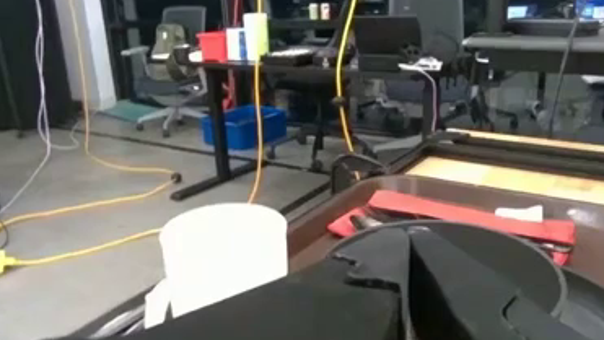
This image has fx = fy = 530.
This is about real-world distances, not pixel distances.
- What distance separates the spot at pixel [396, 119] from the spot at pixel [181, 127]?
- 2.1 m
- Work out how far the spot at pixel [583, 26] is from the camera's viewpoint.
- 1.1 m
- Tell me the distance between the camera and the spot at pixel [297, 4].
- 4.2 m
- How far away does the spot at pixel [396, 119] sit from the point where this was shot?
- 3.7 m
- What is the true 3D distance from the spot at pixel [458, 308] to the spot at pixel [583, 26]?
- 1.2 m
